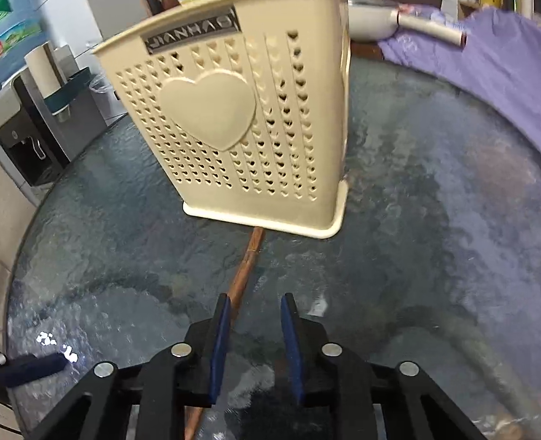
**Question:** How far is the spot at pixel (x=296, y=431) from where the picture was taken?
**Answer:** approximately 105 millimetres

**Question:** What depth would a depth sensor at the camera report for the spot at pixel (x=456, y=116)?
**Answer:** approximately 274 millimetres

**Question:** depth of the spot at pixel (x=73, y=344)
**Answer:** approximately 150 millimetres

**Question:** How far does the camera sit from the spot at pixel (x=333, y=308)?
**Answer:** approximately 149 millimetres

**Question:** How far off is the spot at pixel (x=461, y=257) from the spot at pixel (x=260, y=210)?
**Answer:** approximately 157 millimetres

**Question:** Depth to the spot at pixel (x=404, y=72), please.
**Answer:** approximately 387 millimetres

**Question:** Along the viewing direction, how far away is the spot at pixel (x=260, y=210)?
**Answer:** approximately 184 millimetres

